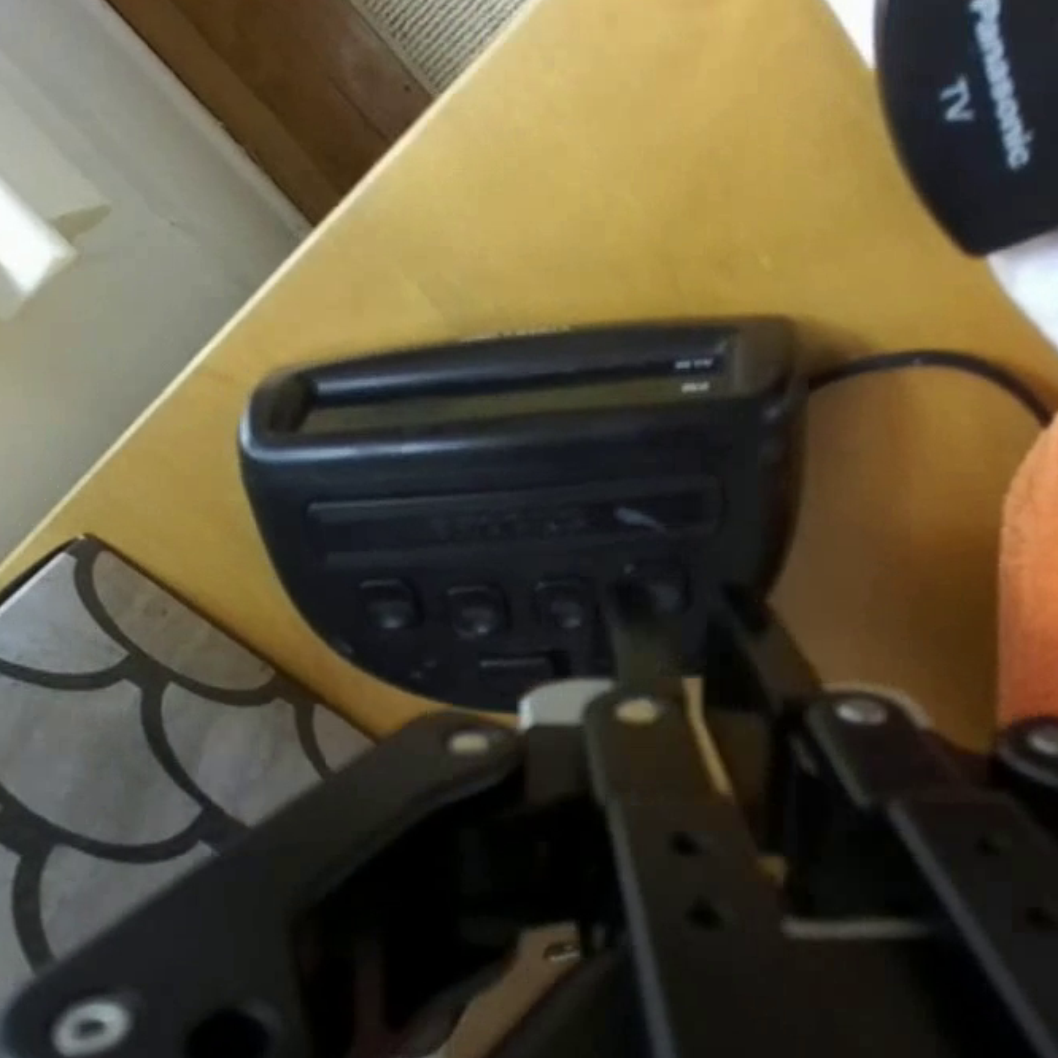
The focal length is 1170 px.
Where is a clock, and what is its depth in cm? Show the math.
Position in the image: (517, 467)
Opposite edges: (268, 553), (798, 488)
Apparent size = sqrt((798 - 268)^2 + (553 - 488)^2) = 534 px
Physical size: about 9.1 cm
Distance from the camera = focal length * physical size / apparent size = 1170 * 9.1 / 534 = 19.9 cm
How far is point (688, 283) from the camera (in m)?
0.219
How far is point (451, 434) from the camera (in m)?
0.191
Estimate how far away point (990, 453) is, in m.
0.224
